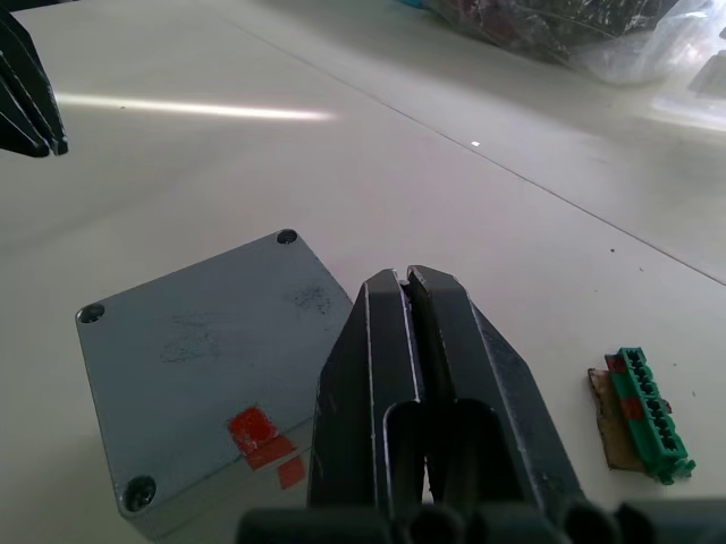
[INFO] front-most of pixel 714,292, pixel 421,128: pixel 714,292
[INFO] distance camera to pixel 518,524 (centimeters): 5.1
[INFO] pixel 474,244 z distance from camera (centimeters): 23.6
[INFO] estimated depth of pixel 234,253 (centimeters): 15.4
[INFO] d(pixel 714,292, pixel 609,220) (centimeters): 6.4
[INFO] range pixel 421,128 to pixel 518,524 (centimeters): 30.8
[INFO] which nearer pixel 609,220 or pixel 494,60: pixel 609,220
